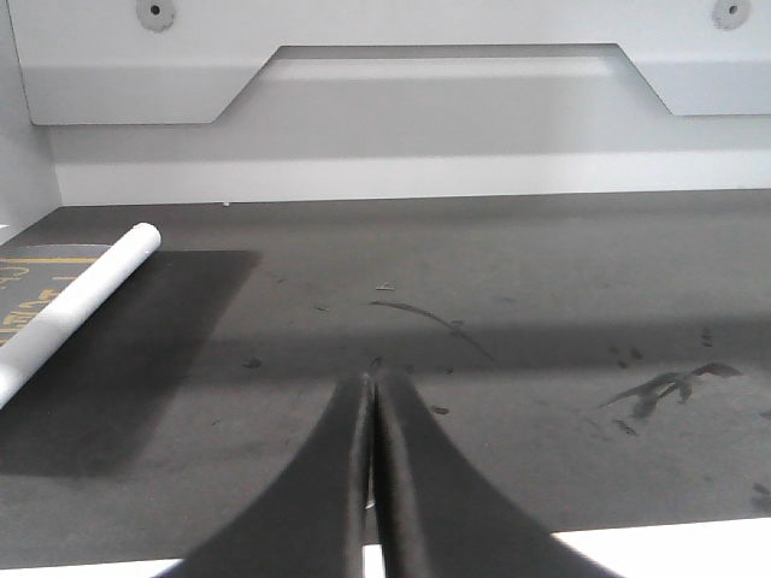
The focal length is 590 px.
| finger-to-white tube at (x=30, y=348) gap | 17.1 inches. |
